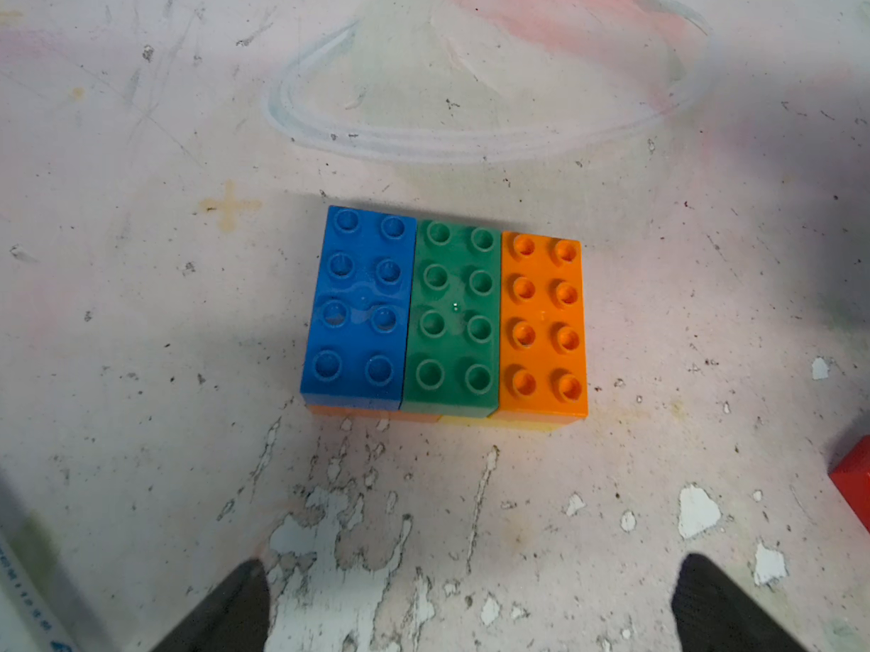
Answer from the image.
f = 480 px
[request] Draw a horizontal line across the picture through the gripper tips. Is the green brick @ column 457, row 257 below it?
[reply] no
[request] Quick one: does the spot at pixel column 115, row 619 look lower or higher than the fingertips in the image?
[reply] lower
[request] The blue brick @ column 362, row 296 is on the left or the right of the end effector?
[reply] left
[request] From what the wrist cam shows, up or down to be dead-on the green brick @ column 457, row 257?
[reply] up
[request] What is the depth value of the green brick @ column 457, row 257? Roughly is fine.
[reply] 18 centimetres
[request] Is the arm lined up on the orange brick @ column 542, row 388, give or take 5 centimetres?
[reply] yes
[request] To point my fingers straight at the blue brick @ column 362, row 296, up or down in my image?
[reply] up
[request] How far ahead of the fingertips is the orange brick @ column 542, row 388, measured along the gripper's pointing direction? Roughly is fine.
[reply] 7 centimetres
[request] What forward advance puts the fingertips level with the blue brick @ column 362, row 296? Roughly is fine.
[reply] 8 centimetres
